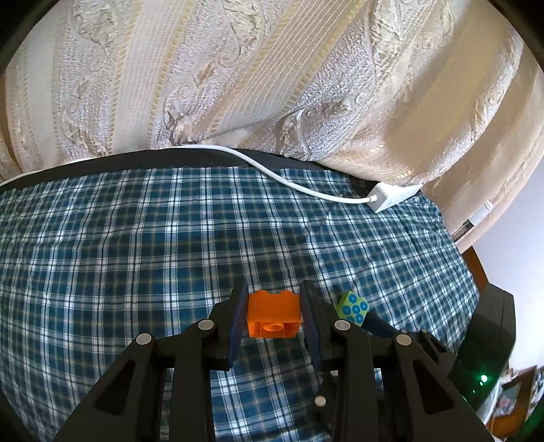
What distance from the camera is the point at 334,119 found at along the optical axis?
8.44 inches

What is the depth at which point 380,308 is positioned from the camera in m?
0.209

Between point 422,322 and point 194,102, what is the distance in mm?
410

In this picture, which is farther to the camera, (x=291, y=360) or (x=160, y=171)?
(x=160, y=171)

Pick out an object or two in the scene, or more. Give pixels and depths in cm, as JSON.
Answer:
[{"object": "orange brick", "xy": [274, 315], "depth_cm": 11.6}, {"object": "plaid bed cover", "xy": [136, 258], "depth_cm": 17.0}, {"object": "plaid cloth", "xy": [136, 238], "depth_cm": 18.1}]

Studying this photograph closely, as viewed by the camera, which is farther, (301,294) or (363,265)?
(363,265)

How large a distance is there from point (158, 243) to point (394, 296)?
0.922 ft

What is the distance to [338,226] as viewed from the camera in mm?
270

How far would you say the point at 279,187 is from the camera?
0.283 metres

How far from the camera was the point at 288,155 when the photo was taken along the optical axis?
30.0 centimetres

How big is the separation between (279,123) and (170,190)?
0.161 meters

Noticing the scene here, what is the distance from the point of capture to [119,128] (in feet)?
0.681

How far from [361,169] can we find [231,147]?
20.8cm

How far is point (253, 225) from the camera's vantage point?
0.232 m

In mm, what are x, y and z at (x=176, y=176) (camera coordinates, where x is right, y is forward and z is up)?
(-125, 246, 69)

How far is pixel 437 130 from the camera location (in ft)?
0.742

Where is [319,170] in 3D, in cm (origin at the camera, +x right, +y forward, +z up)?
(7.7, 32.7, 9.8)

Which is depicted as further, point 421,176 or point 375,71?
point 421,176
